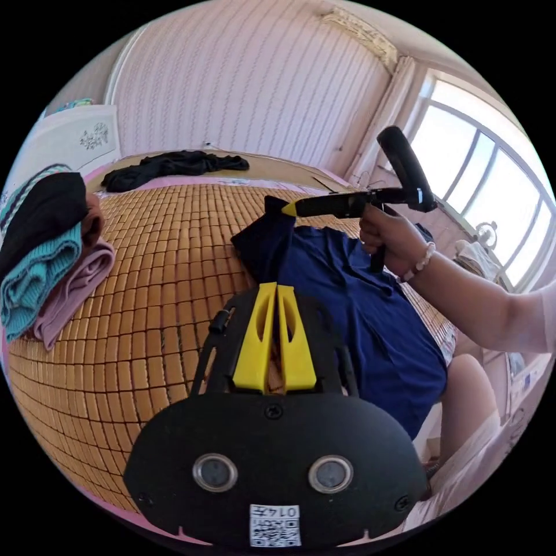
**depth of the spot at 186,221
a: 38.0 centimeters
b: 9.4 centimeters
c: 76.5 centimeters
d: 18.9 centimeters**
a: 38.0 centimeters

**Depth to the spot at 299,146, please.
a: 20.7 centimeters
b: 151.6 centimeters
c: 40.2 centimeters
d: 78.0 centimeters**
b: 151.6 centimeters

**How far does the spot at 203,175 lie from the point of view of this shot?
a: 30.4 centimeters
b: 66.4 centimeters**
b: 66.4 centimeters

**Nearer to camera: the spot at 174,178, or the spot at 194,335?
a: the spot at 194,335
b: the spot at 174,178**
a: the spot at 194,335

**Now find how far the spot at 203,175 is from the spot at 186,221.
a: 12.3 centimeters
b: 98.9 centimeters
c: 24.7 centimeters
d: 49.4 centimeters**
d: 49.4 centimeters

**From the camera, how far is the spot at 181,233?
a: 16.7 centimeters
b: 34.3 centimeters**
b: 34.3 centimeters

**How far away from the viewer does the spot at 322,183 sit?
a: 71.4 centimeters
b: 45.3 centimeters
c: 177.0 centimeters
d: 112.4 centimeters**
d: 112.4 centimeters

